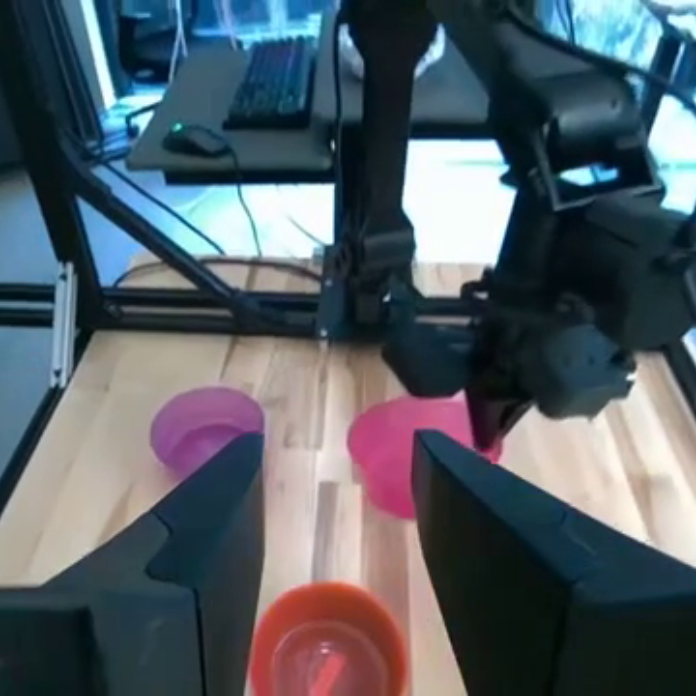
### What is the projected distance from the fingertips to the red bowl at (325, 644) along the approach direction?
Around 28.4 cm.

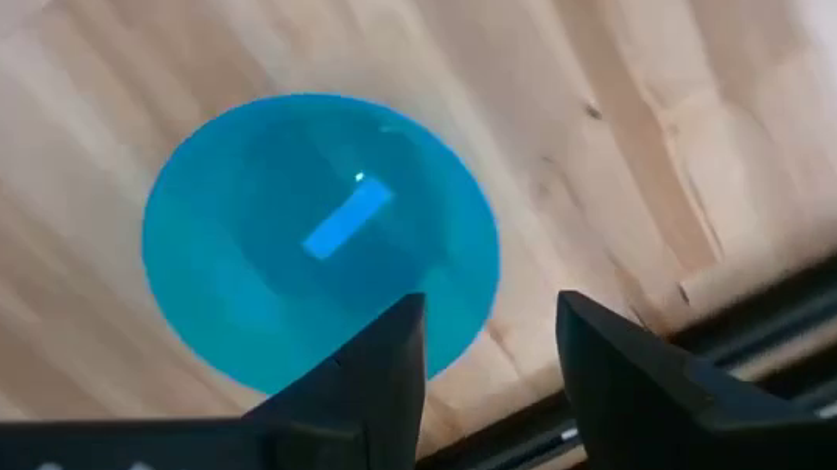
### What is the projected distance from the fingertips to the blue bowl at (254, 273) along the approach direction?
Around 10.0 cm.

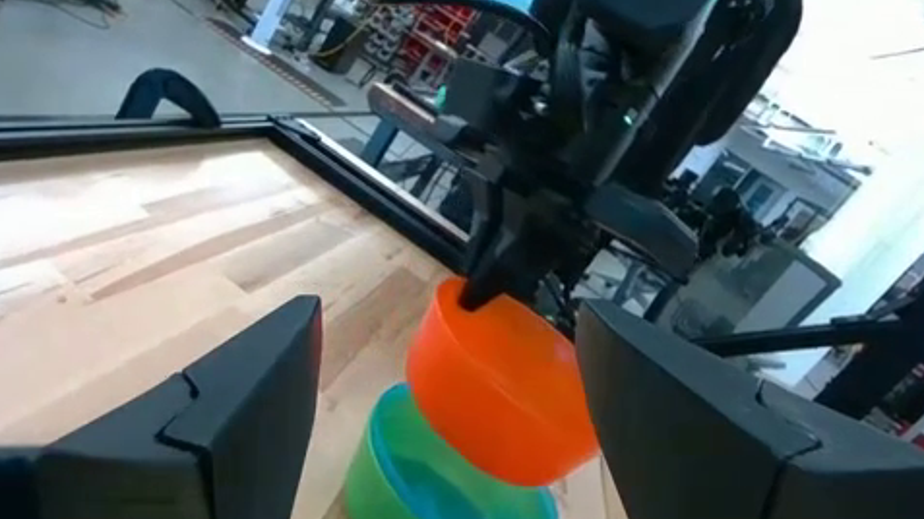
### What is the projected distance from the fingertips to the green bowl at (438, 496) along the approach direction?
Around 15.8 cm.

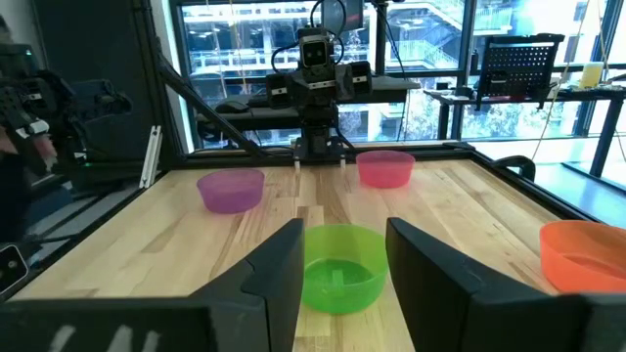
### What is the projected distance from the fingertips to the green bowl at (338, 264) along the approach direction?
Around 23.2 cm.

